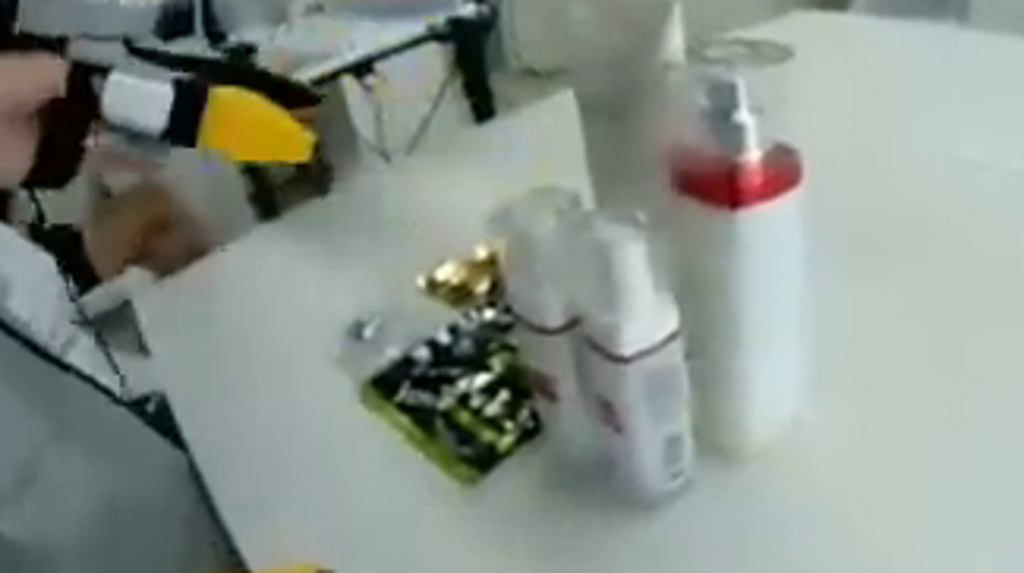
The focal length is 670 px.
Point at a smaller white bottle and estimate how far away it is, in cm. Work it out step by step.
Position in the image: (631, 341)
Endpoints: (580, 366), (683, 353)
Apparent span = sqrt((683 - 580)^2 + (366 - 353)^2) = 104 px
Physical span ≈ 3.5 cm
Distance from the camera = focal length * physical span / apparent span = 670 * 3.5 / 104 = 22.5 cm
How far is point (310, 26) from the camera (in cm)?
83.8
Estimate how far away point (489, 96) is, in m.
0.92
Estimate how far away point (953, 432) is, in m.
0.26
